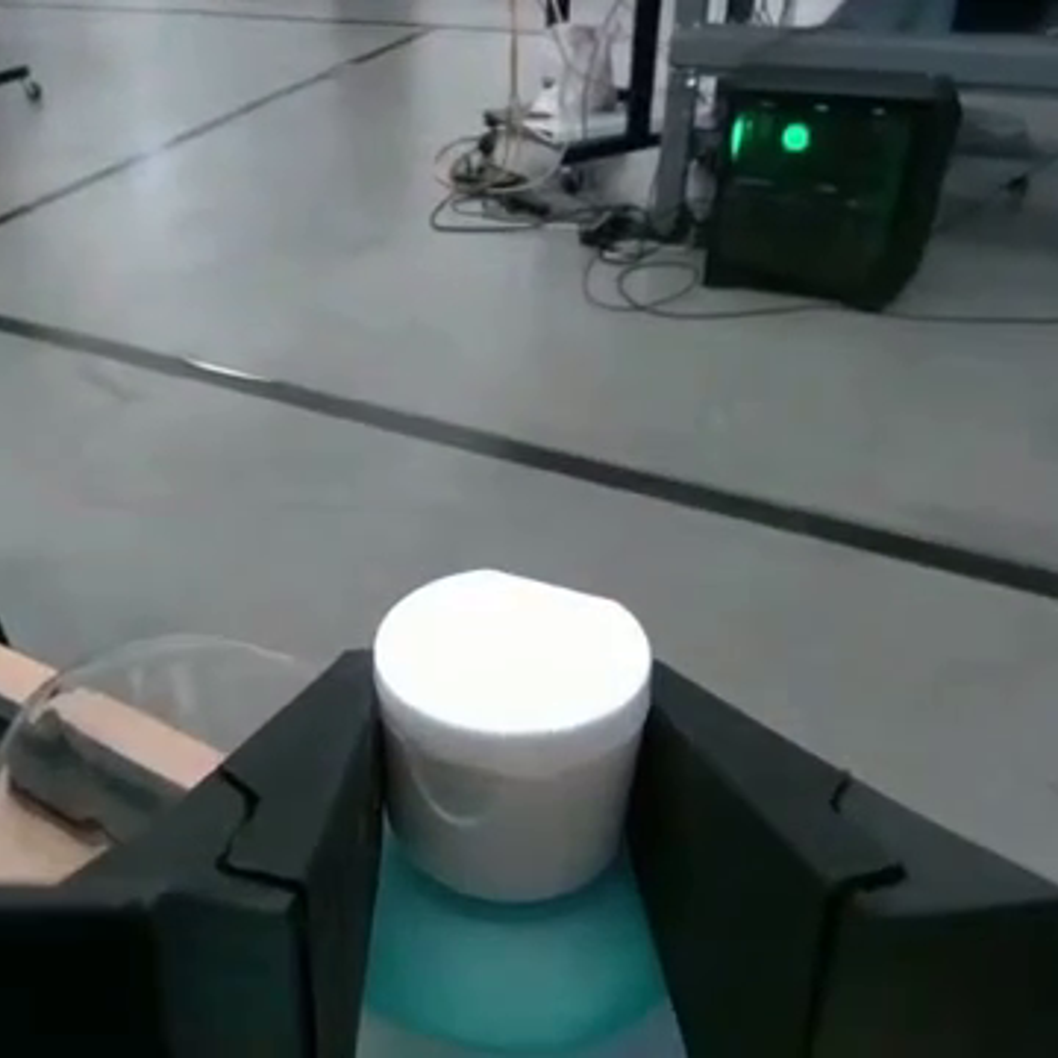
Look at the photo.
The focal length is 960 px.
### Set the gripper width for the white cap: how wide is it? Tell me briefly.
Approximately 2.7 cm.

### Depth of the white cap from the viewer? Tell me briefly.
About 9.2 cm from the camera.

